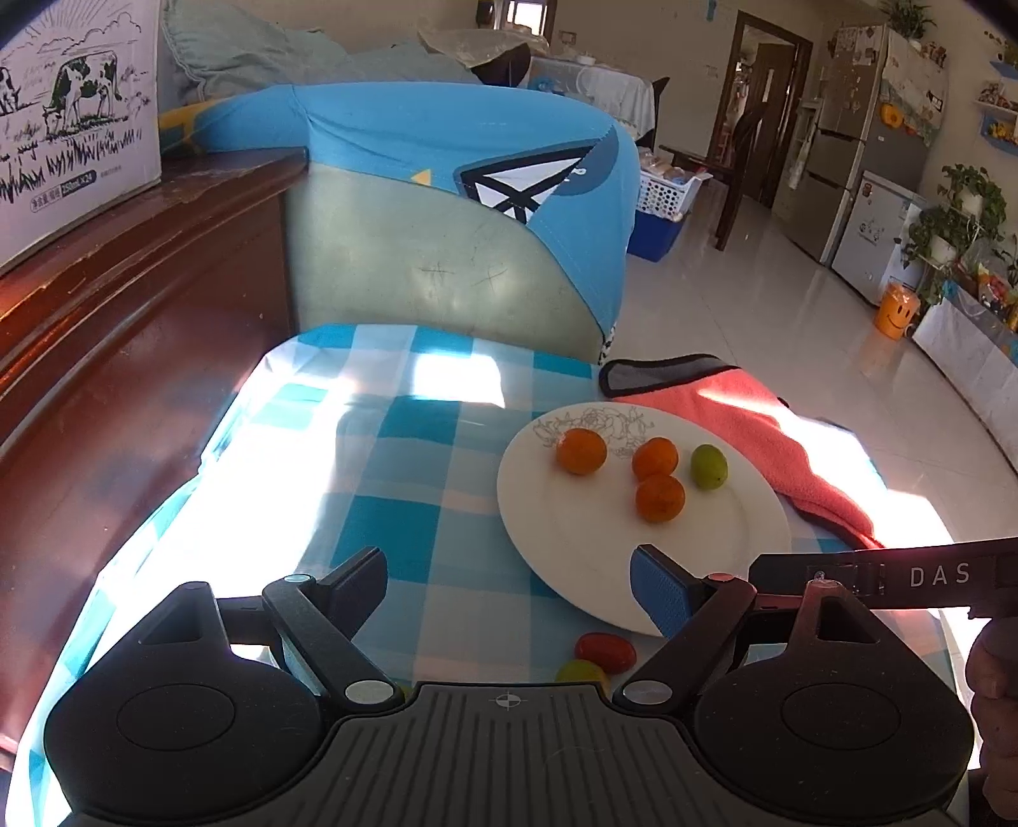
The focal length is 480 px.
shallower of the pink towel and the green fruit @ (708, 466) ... green fruit
